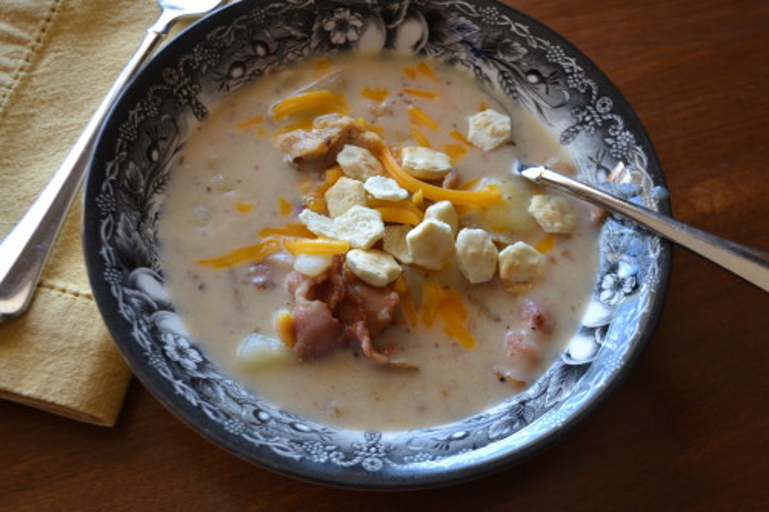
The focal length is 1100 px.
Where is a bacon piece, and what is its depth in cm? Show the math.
Pixel: (340, 312)
Opposite edges: (294, 305), (394, 320)
Span in pixels = √((394 − 294)² + (320 − 305)²) = 101 px
Real span ≈ 3.2 cm
Depth = focal length × real span ÷ span in pixels = 1100 × 3.2 ÷ 101 = 34.9 cm
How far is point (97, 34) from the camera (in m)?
0.413
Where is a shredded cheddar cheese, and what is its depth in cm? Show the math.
Pixel: (436, 189)
Opposite edges: (376, 154), (494, 203)
Span in pixels = √((494 − 376)² + (203 − 154)²) = 128 px
Real span ≈ 4.4 cm
Depth = focal length × real span ÷ span in pixels = 1100 × 4.4 ÷ 128 = 37.8 cm
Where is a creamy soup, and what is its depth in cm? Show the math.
Pixel: (296, 219)
Opposite edges: (169, 191), (588, 295)
Span in pixels = √((588 − 169)² + (295 − 191)²) = 432 px
Real span ≈ 14.5 cm
Depth = focal length × real span ÷ span in pixels = 1100 × 14.5 ÷ 432 = 36.9 cm
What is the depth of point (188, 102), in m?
0.393
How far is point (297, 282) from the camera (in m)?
0.356
